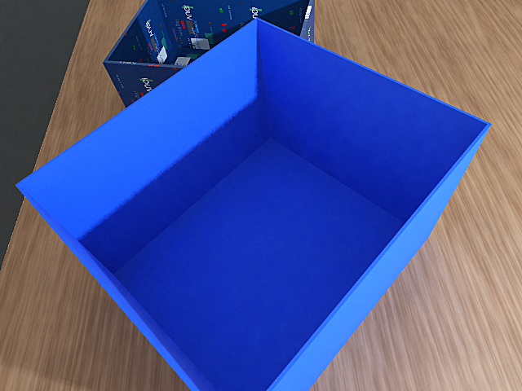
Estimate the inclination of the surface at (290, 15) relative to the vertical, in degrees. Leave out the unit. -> 0
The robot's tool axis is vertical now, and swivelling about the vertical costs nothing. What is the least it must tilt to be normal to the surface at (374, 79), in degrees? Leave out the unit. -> 90
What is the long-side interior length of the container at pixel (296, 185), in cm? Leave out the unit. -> 23.9
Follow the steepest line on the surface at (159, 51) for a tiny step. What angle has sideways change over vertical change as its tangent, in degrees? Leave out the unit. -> 0
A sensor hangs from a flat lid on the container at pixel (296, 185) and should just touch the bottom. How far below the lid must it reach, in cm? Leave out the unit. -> 15.9
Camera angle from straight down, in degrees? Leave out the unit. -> 34
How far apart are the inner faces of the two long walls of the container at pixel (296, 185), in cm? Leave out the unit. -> 21.3
